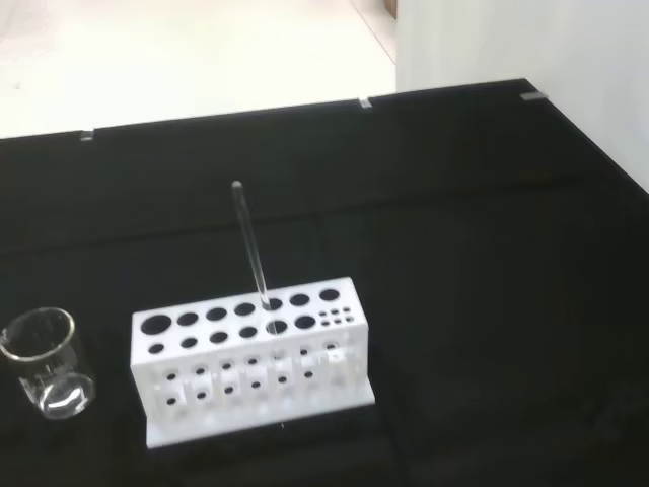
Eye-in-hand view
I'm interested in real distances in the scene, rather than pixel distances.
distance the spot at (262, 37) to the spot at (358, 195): 2720 millimeters
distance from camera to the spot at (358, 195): 936 millimeters
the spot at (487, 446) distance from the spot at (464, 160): 527 millimeters
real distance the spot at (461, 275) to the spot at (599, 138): 433 millimeters
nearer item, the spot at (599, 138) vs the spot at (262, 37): The spot at (599, 138)
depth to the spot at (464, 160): 1008 millimeters
